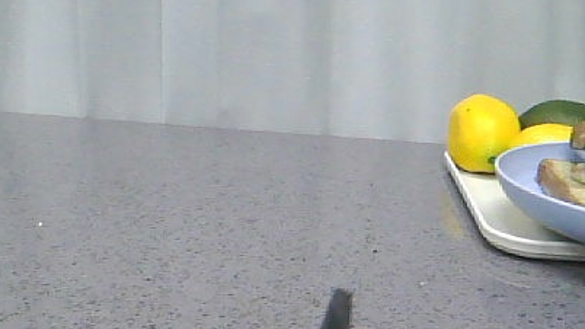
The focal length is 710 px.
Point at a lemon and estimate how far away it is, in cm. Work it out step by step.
Pixel: (485, 121)
Edge pixels: (457, 164), (499, 99)
Size in pixels = √((499 - 457)² + (164 - 99)²) = 77 px
Actual size ≈ 6.8 cm
Distance = focal length × actual size / size in pixels = 710 × 6.8 / 77 = 62.7 cm
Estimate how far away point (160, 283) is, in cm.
39.5
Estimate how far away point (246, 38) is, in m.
0.746
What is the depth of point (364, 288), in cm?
39.9
